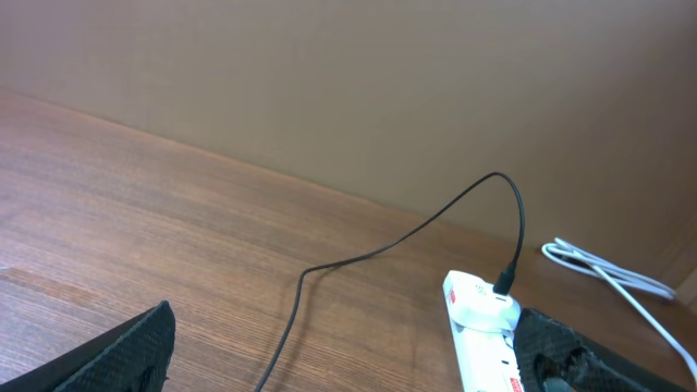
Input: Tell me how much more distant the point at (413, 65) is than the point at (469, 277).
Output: 159 mm
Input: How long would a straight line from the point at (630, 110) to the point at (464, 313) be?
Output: 422 mm
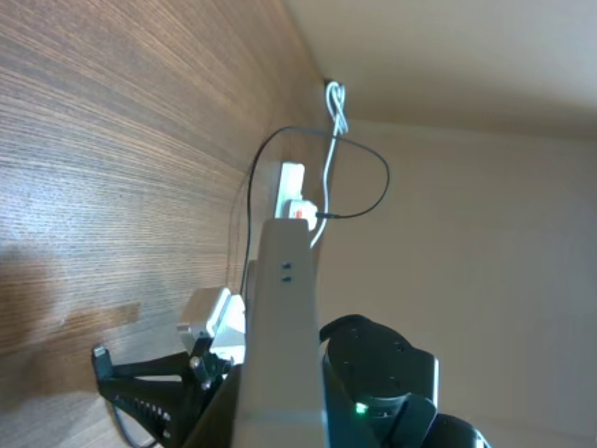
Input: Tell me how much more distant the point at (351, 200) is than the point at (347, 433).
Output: 1000 mm
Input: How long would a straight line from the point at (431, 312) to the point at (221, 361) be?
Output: 838 mm
